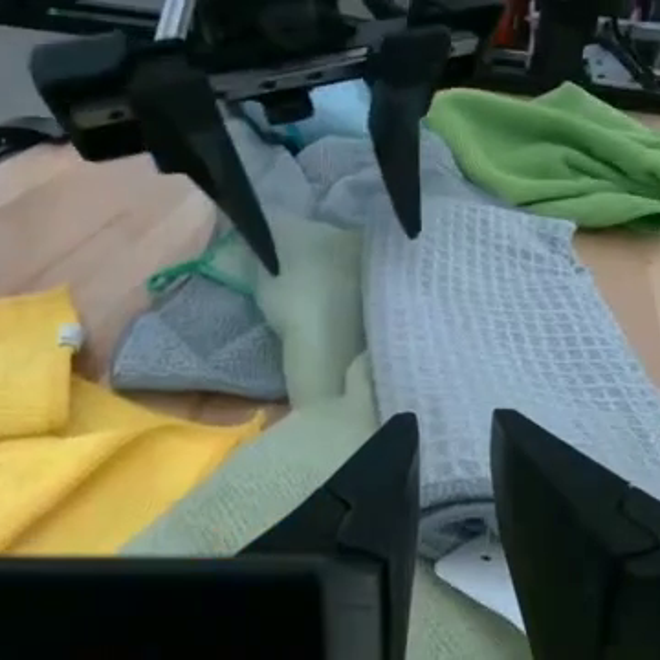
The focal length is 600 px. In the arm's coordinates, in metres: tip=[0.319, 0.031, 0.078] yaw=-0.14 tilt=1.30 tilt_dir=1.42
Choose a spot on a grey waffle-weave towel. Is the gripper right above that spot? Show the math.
Grey waffle-weave towel: pixel (495, 336)
Spot straight below the gripper: (418, 631)
Error right in the picture: about 0.032 m
Error up in the picture: about 0.110 m
Picture right, in the arm's axes = (cos(yaw), sin(yaw)) = (cos(-0.14), sin(-0.14)) = (0.990, -0.140)
Picture up, in the arm's axes = (-sin(yaw), cos(yaw)) = (0.140, 0.990)
Move = error right * picture right + error up * picture up = 0.032 * (0.990, -0.140) + 0.110 * (0.140, 0.990) = (0.047, 0.104) m
Goal = tip + move = (0.319, 0.031) + (0.047, 0.104) = (0.366, 0.135) m
Distance to move = sqrt(0.047^2 + 0.104^2) = 0.114 m
Lined up (within 0.02 m)? 0.114 >= 0.02, so no
